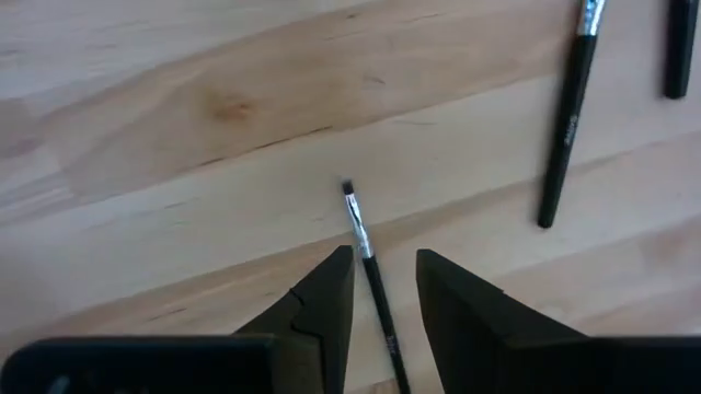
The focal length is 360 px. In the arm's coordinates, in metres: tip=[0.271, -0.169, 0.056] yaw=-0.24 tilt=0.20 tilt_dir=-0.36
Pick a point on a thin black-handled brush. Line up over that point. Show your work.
Thin black-handled brush: at (367, 268)
Where the gripper would land: (355, 206)
Gap right in the picture ≈ 0.004 m
Gap up in the picture ≈ -0.031 m
Picture right, in the arm's axes = (cos(yaw), sin(yaw)) = (cos(-0.24), sin(-0.24)) = (0.971, -0.238)
Picture up, in the arm's axes = (-sin(yaw), cos(yaw)) = (0.238, 0.971)
Move = gap right · picture right + gap up · picture up = 0.004 · (0.971, -0.238) + (-0.031) · (0.238, 0.971) = (-0.003, -0.031) m
New position = tip + move = (0.271, -0.169) + (-0.003, -0.031) = (0.268, -0.200) m
Distance to move = √((-0.003)² + (-0.031)²) = 0.031 m
Lined up to begin with (within 0.02 m)? 0.031 ≥ 0.02, so no
